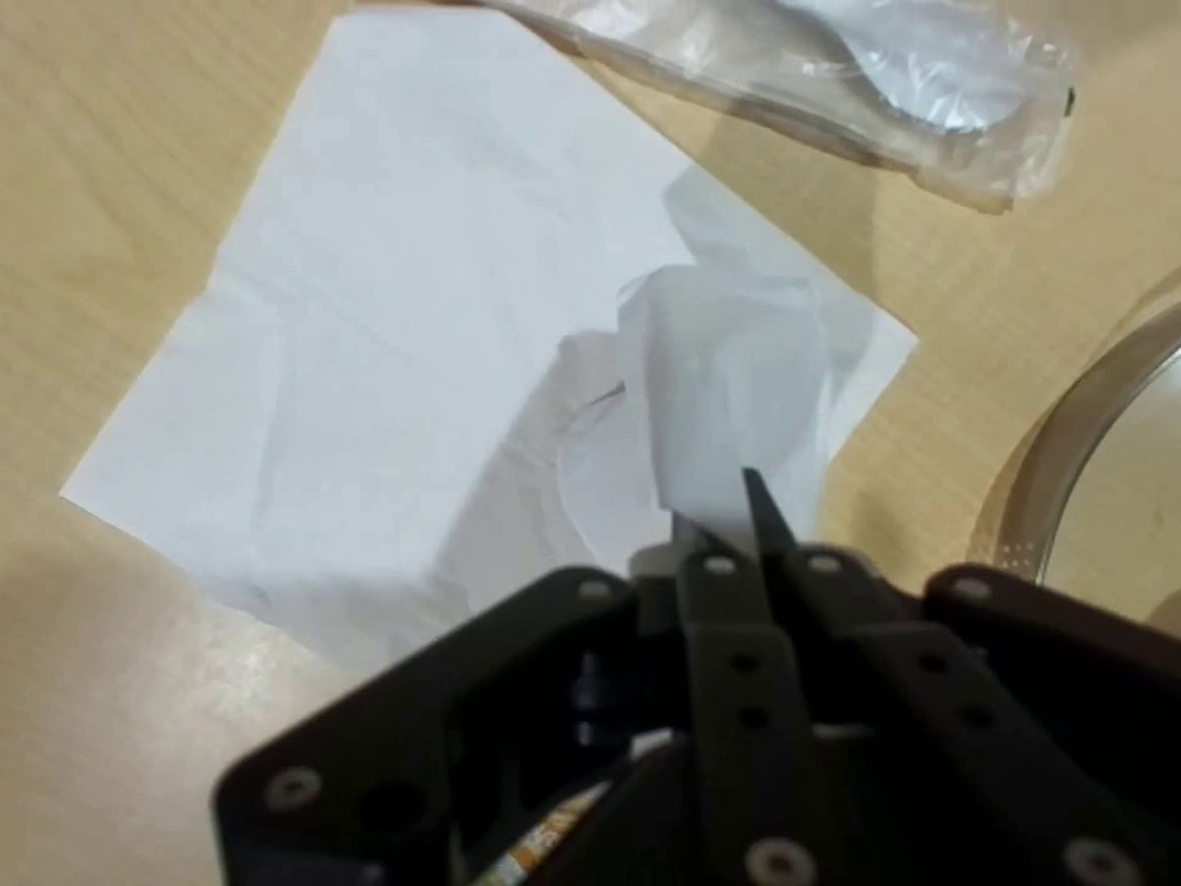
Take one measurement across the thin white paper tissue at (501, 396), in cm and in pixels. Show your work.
Physical size ≈ 20.8 cm
Endpoints: (345, 666), (654, 133)
Size in pixels = √((654 - 345)² + (666 - 133)²) = 616 px
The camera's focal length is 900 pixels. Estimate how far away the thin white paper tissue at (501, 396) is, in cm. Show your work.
Depth = focal length × physical size / size in pixels = 900 × 20.8 / 616 = 30.4 cm
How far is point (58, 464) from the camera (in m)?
0.298
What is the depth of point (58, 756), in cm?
32.5
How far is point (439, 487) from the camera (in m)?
0.304
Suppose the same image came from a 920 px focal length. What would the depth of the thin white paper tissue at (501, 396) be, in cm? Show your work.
Depth = focal length × physical size / size in pixels = 920 × 20.8 / 616 = 31.1 cm
